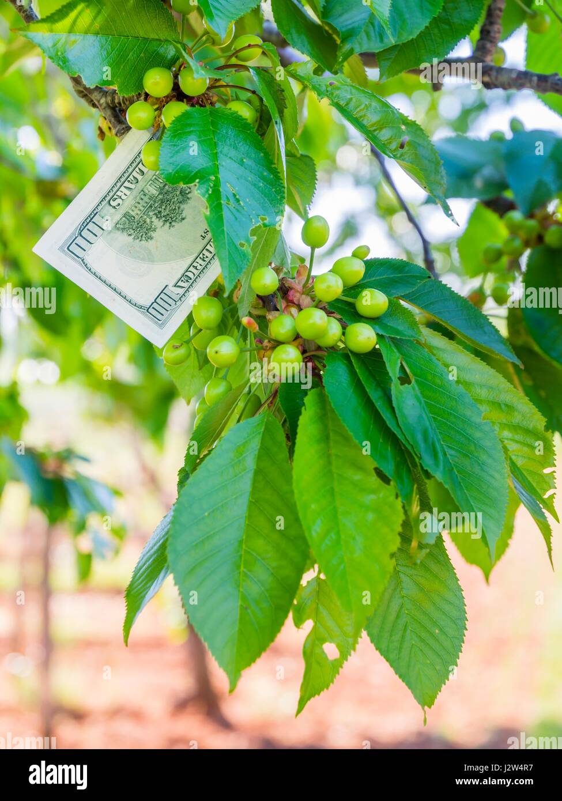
Operator: the depth at the cluster of green cherry at 288,318 in cm? Answer in JSON.
Robot: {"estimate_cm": 39.8}
Operator: Calculate the distance from the cluster of green cherry at 288,318 to point 194,280. (Unit: cm) Answer in JSON.
Robot: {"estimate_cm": 5.6}
Operator: Tell me the distance between the green leaf at 240,543 and the hundred dollar bill at 135,242. (Unit: cm) Answer in JSON.
Robot: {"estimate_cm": 14.8}
Operator: which of the hundred dollar bill and the green leaf at 240,543 does the camera see from farther away
Answer in JSON.
Robot: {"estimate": "hundred dollar bill"}
Operator: Now determine: point 194,280 or point 270,584, which is farther from the camera? Answer in JSON.
Robot: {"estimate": "point 194,280"}
Operator: Distance of point 207,429 from the lens in cm? Answer in JSON.
Robot: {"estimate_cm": 41.5}
Operator: What depth does the camera see point 211,546 at in cm? Answer in JSON.
Robot: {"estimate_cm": 36.7}
